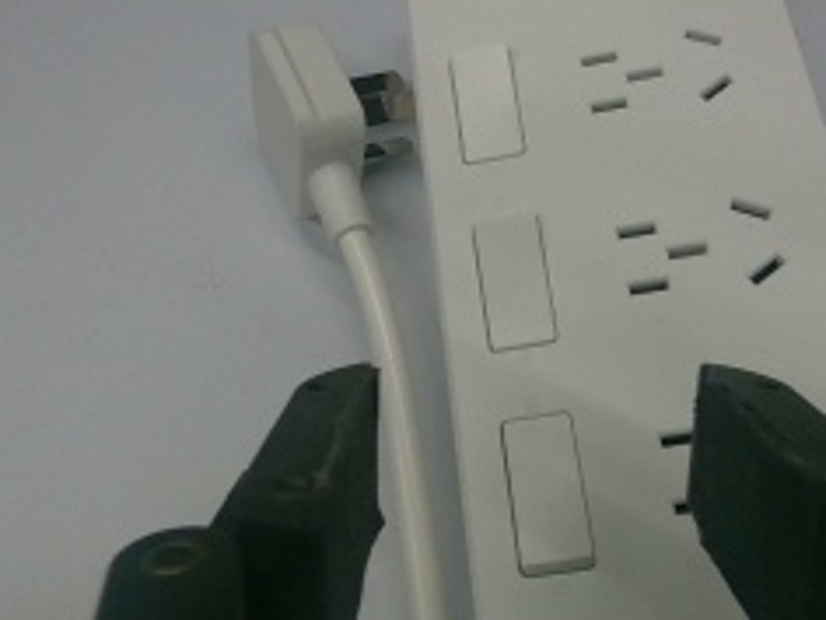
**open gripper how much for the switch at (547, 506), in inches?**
0.5 in

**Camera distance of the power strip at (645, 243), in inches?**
6.1 in

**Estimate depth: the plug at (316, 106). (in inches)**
6.6 in

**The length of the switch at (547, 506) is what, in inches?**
1.2 in

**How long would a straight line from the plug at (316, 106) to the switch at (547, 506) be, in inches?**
3.9 in

